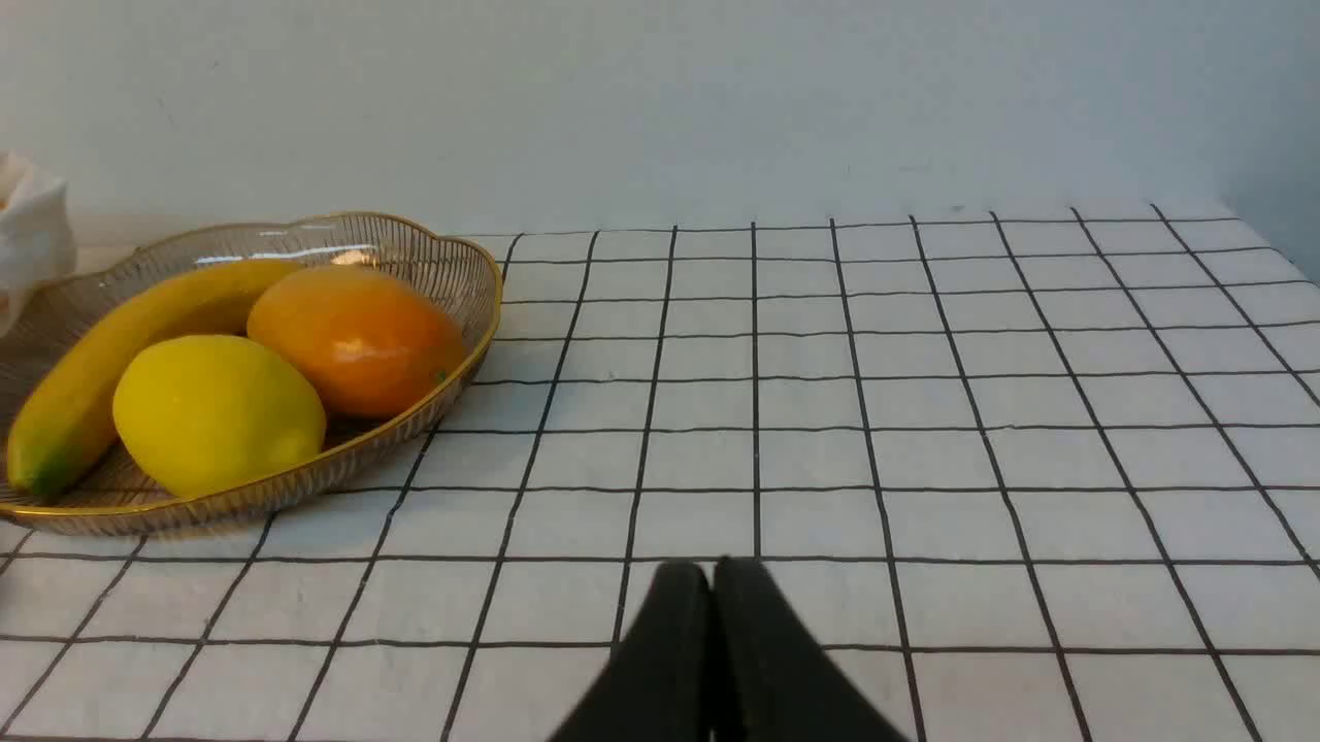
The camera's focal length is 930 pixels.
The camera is 24.7 cm above the table.
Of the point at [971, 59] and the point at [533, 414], the point at [533, 414] is lower.
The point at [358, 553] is 0.0 cm above the table.
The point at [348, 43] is 11.9 cm above the table.
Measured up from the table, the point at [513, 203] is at 1.8 cm.
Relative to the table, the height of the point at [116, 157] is 6.1 cm.
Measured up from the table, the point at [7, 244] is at 7.0 cm.
